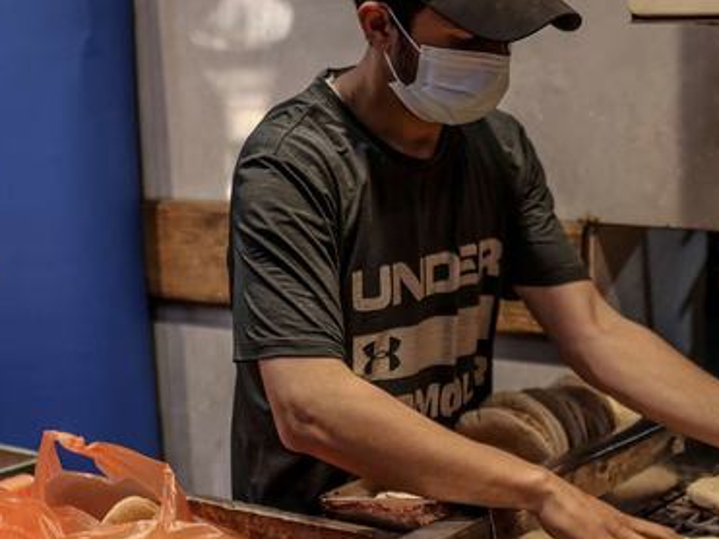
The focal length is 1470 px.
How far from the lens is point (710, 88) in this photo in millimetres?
3105

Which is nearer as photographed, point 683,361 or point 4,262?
point 683,361

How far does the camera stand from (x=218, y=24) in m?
3.92

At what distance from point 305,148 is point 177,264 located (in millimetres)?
1717

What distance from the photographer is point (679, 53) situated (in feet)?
10.4

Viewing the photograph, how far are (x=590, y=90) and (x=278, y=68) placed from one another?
89cm

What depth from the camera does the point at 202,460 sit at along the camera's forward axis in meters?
4.22

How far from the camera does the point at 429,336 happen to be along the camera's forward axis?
2.59m

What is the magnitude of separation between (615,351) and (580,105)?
33.9 inches

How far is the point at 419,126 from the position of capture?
8.22 feet

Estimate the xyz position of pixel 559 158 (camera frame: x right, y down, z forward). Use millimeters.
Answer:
(463, -258, 3392)

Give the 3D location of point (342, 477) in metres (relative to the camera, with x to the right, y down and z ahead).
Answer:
(-0.03, 0.36, 2.53)

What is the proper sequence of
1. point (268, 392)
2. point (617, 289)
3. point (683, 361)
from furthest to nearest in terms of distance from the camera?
1. point (617, 289)
2. point (683, 361)
3. point (268, 392)

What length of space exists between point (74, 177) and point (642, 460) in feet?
6.17

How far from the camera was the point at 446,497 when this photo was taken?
6.83ft

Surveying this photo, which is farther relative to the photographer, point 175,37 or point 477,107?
point 175,37

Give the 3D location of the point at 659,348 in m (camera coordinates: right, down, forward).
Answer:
(0.56, 0.14, 2.67)

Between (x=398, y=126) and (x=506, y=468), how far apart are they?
70cm

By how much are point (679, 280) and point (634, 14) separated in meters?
1.14

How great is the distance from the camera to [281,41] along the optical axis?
3.80m

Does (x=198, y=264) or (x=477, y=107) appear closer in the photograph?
(x=477, y=107)

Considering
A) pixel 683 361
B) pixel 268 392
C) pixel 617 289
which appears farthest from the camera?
pixel 617 289

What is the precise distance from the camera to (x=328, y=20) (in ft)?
12.1
